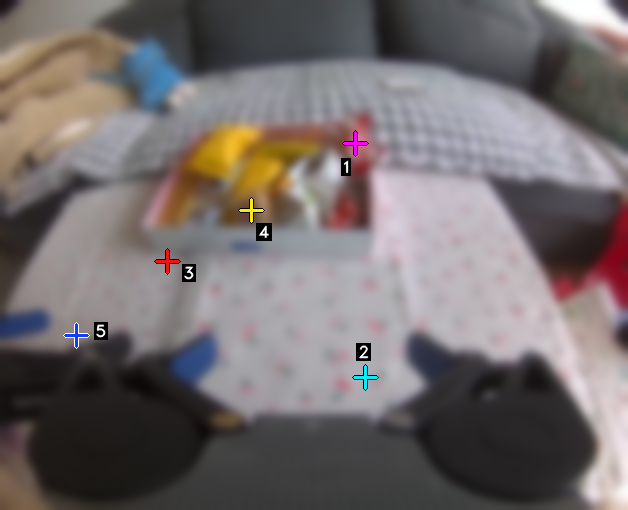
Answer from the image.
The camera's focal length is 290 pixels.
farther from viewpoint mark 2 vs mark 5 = mark 5
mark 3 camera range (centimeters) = 32
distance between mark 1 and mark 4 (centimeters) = 14
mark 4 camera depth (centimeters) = 28
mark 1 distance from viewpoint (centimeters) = 30
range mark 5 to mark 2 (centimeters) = 33
